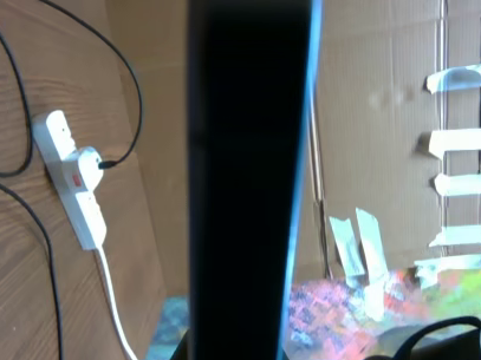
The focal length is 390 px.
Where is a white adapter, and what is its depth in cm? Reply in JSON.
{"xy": [73, 163], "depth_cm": 49.4}
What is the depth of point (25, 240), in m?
0.434
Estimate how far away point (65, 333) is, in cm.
49.4
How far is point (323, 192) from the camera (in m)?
0.983
